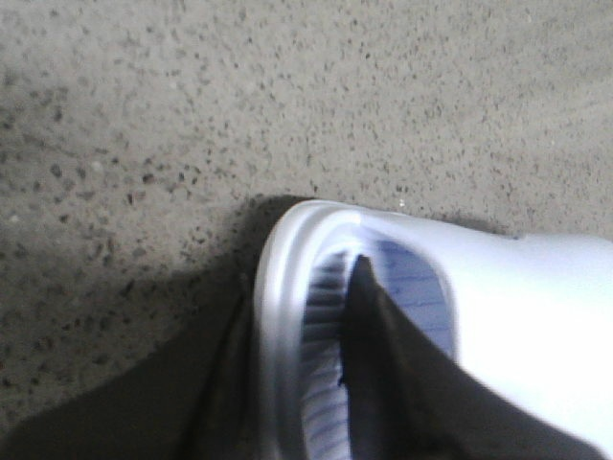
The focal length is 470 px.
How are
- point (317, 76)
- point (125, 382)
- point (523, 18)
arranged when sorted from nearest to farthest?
point (125, 382) < point (317, 76) < point (523, 18)

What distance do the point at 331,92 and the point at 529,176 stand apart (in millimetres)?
128

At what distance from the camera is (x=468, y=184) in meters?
0.20

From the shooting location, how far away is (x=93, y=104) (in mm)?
115

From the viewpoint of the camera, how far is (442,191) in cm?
19.3

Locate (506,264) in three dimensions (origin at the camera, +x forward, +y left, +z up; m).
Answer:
(0.163, -0.069, -0.019)

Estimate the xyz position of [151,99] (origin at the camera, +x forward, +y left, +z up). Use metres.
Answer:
(0.124, 0.041, 0.029)

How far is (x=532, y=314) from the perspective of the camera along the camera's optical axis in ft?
0.53

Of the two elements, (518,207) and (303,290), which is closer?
(303,290)

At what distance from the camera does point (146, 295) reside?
116 mm

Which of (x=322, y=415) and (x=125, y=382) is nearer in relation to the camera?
(x=125, y=382)

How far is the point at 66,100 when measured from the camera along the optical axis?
11.1 cm

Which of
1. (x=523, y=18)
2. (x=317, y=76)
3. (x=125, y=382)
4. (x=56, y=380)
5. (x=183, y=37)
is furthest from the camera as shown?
(x=523, y=18)

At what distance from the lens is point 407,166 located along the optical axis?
18.2 cm

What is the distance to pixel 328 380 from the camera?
0.402 feet

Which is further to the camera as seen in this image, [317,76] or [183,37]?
[317,76]

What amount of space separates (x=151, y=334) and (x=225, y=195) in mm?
42

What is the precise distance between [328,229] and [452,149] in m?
0.10

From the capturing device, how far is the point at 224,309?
0.328ft

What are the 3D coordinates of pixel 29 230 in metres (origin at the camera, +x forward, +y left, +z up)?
(0.103, 0.061, -0.005)

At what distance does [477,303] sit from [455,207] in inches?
2.29

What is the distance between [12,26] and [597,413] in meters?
0.22

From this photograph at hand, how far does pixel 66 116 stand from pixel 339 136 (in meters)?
0.09
